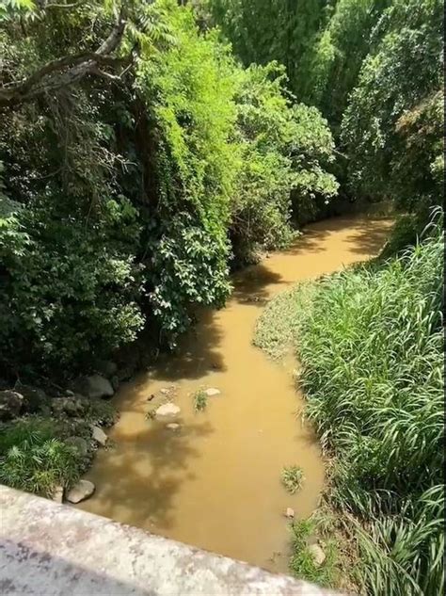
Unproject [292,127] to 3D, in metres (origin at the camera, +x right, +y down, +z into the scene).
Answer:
(1.18, -2.92, 7.47)

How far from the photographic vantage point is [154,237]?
4594 mm

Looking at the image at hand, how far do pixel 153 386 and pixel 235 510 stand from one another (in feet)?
5.97

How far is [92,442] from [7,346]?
1113 mm

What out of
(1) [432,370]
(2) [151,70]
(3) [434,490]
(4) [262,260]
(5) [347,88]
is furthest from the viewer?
(5) [347,88]

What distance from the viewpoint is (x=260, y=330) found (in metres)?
5.59

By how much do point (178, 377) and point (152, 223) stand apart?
1.68 meters

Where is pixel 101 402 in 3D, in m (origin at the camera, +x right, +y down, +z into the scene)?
(-1.18, 1.01, 4.22)

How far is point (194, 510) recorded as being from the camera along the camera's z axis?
3.16 m

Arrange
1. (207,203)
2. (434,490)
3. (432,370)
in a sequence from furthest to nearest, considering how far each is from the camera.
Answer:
(207,203)
(432,370)
(434,490)

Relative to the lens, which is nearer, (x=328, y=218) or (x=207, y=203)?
(x=207, y=203)

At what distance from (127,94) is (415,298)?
3.26m

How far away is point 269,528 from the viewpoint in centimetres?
297

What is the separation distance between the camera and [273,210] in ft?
22.6

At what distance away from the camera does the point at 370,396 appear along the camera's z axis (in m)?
3.38

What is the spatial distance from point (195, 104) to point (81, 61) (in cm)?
122

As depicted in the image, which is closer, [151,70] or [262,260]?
[151,70]

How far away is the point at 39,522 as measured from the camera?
1.03m

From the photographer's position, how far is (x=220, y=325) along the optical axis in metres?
5.95

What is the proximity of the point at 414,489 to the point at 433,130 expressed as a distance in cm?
361

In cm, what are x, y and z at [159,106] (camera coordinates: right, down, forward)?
(-60, -181, 413)

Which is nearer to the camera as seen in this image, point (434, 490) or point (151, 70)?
point (434, 490)

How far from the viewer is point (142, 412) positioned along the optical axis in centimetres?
423
